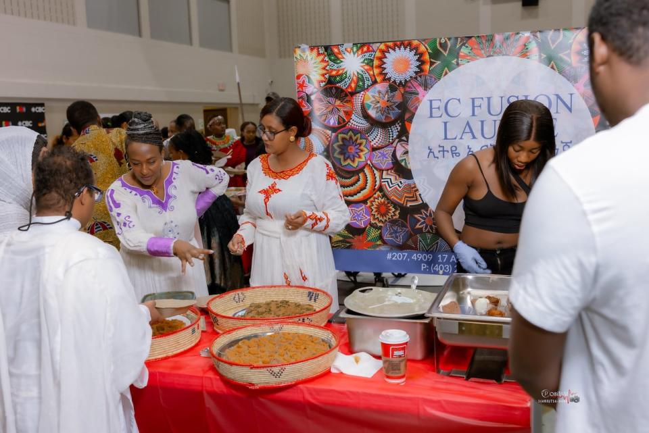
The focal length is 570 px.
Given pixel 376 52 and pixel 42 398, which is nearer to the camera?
pixel 42 398

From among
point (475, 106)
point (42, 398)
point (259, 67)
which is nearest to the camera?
point (42, 398)

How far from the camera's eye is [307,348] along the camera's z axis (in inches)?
61.7

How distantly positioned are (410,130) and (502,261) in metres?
1.24

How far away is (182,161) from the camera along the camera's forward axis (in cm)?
248

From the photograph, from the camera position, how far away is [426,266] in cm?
345

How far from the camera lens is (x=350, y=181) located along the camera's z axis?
3504 millimetres

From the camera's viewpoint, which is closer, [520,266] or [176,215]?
[520,266]

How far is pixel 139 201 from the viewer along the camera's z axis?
224 centimetres

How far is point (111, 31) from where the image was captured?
766 cm

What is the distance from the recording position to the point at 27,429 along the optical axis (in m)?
1.42

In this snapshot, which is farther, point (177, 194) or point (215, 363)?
point (177, 194)

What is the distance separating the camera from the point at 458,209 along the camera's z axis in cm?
313

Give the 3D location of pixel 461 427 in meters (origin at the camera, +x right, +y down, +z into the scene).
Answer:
(0.33, 0.51, 1.37)

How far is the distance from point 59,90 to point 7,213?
238 inches

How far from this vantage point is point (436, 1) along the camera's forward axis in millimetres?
9609

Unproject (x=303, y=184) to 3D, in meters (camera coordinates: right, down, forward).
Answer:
(-0.09, -0.13, 2.41)

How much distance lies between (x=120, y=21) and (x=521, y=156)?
23.3ft

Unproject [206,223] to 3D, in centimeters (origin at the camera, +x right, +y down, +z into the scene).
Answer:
(-73, 4, 354)

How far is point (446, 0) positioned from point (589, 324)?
9.67 m

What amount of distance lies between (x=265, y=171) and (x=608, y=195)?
1925mm

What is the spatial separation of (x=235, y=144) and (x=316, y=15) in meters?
5.38

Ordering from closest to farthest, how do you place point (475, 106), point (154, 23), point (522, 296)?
point (522, 296)
point (475, 106)
point (154, 23)
